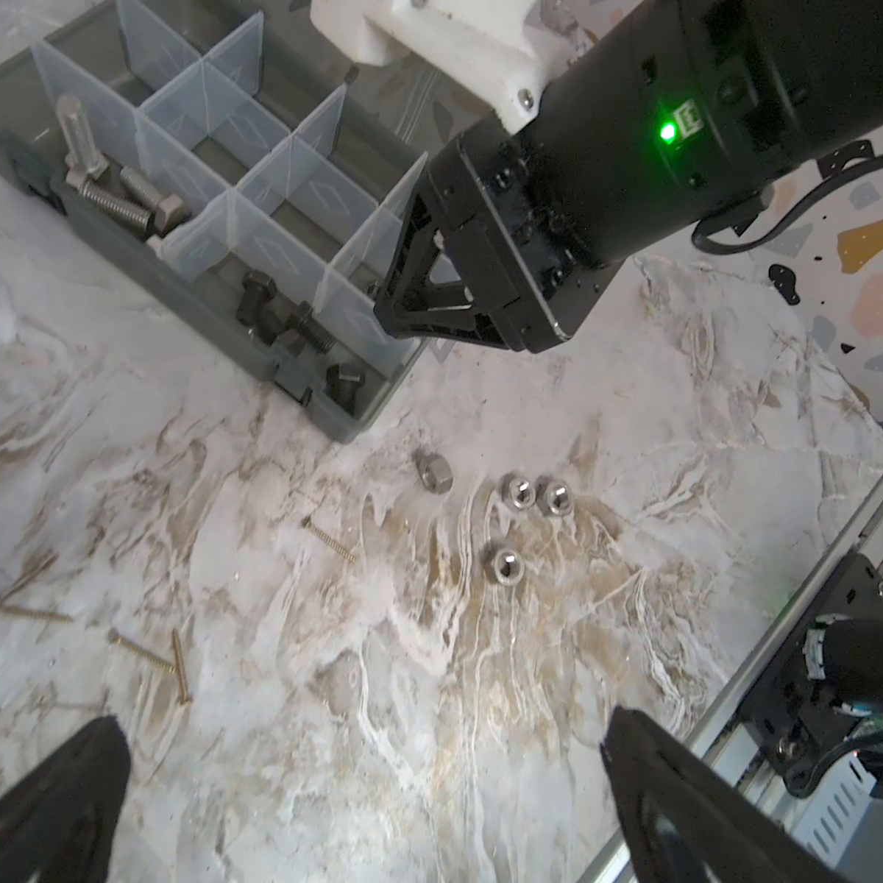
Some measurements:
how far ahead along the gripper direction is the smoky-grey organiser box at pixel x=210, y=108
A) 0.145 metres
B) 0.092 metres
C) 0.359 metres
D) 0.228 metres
C
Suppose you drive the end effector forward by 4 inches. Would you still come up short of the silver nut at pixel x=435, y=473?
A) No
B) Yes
B
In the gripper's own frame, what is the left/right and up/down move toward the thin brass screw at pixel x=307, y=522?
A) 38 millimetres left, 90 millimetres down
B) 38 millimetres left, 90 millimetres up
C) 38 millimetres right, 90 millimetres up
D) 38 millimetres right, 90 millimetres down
A
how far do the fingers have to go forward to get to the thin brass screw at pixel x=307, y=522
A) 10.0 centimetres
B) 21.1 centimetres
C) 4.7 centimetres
B
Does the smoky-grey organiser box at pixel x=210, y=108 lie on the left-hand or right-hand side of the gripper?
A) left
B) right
A
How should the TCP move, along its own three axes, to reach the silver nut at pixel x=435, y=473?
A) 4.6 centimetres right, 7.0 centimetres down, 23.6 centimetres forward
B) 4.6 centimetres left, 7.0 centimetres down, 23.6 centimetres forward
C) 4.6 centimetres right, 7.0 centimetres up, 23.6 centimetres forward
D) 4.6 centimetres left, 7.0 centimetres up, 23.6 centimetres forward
A
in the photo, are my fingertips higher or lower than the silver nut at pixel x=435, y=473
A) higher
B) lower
B
